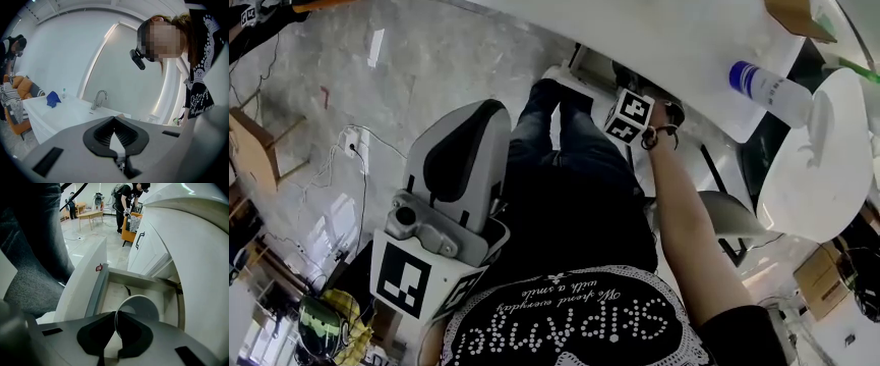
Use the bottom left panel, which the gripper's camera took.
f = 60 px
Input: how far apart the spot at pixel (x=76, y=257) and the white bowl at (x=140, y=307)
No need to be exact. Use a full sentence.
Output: The spot at pixel (x=76, y=257) and the white bowl at (x=140, y=307) sit about 120 cm from each other.
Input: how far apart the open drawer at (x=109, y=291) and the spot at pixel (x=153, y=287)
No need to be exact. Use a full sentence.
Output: The open drawer at (x=109, y=291) and the spot at pixel (x=153, y=287) sit about 14 cm from each other.
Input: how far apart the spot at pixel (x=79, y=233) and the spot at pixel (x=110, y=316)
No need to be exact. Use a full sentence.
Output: The spot at pixel (x=79, y=233) and the spot at pixel (x=110, y=316) sit about 210 cm from each other.
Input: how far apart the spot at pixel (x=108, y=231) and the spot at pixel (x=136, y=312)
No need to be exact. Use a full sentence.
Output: The spot at pixel (x=108, y=231) and the spot at pixel (x=136, y=312) sit about 187 cm from each other.
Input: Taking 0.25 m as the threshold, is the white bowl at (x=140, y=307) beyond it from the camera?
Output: no
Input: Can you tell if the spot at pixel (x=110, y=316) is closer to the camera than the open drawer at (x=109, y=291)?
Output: yes
